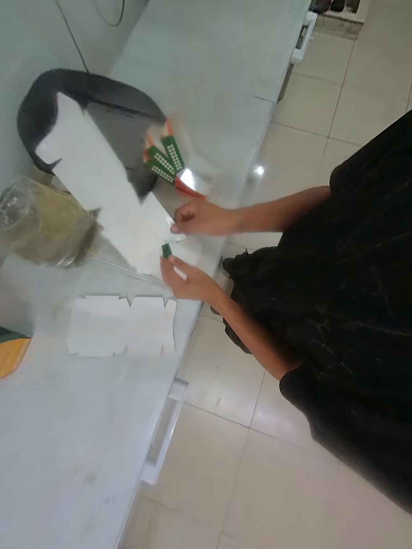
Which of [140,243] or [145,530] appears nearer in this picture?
[140,243]

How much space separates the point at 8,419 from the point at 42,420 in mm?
81

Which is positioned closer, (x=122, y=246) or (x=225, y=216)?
(x=225, y=216)

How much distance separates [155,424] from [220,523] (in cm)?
138.4

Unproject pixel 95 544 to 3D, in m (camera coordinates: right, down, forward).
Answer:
(-0.288, 0.706, 0.499)

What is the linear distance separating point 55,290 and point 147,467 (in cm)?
60.6

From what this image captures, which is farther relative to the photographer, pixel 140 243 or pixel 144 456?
pixel 144 456

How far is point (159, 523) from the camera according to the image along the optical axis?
3.985 feet

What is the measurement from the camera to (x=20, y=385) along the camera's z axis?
57.1 cm

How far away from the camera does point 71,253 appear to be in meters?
0.56

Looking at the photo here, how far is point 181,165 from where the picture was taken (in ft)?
1.82

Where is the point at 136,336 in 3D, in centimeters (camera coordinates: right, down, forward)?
(-21.9, 19.3, 59.6)

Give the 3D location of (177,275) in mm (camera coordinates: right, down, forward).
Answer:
(-57, 2, 382)

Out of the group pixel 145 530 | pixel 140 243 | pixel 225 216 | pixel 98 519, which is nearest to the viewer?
pixel 225 216

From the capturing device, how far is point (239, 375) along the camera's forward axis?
1.39m

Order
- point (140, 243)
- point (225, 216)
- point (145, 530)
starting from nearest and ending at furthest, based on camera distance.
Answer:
point (225, 216) < point (140, 243) < point (145, 530)

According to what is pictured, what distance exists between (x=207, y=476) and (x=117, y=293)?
63.53 inches

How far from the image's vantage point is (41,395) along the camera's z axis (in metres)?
0.58

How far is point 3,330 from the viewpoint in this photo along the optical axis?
0.54m

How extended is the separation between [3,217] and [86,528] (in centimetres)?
86.8

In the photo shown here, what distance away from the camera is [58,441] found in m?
0.54

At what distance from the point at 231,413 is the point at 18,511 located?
3.865ft

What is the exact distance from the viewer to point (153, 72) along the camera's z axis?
0.94 m
